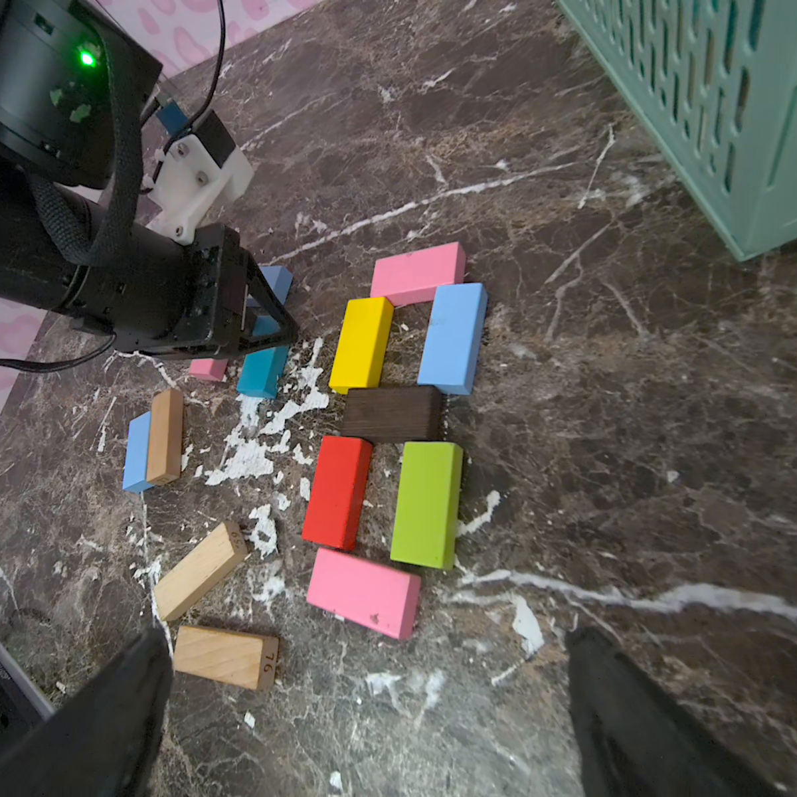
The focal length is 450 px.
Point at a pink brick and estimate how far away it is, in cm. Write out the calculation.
Pixel: (363, 590)
Opposite edges: (311, 577), (416, 610)
Span in the image = √((416 - 311)² + (610 - 577)²) = 110 px
Actual span ≈ 6.2 cm
Distance = focal length · actual span / span in the image = 450 · 6.2 / 110 = 25.4 cm
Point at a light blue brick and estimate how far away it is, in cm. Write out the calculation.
Pixel: (447, 369)
Opposite edges: (443, 392), (462, 283)
Span in the image = √((462 - 443)² + (392 - 283)²) = 111 px
Actual span ≈ 6.3 cm
Distance = focal length · actual span / span in the image = 450 · 6.3 / 111 = 25.5 cm
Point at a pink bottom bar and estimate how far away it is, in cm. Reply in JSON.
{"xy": [212, 372], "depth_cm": 37.1}
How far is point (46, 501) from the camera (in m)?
0.467
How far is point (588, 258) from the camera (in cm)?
24.8
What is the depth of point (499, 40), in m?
0.339
